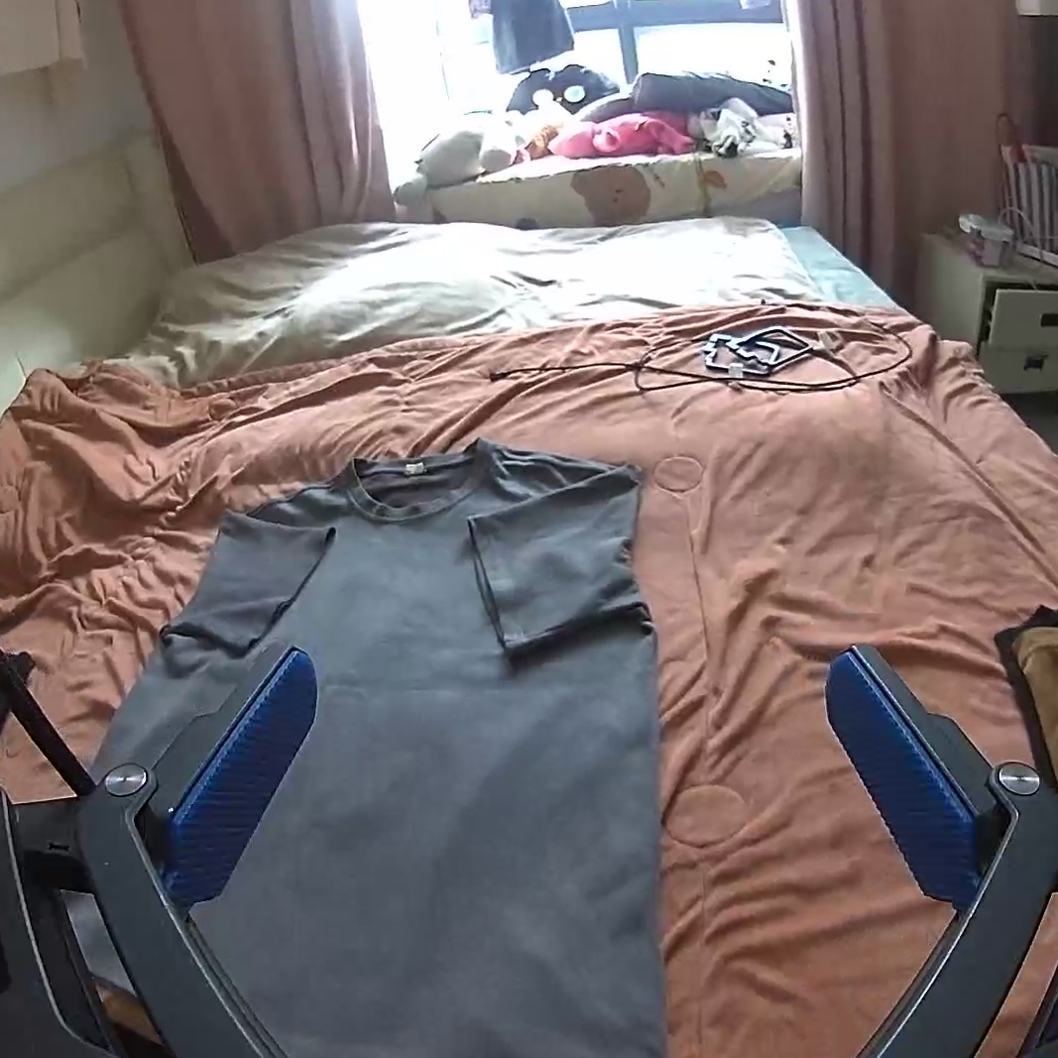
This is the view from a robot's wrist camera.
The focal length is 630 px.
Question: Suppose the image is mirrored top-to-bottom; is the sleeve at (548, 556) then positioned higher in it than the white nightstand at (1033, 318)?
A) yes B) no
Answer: A) yes

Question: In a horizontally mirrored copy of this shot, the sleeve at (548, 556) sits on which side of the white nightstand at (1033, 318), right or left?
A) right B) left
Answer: A) right

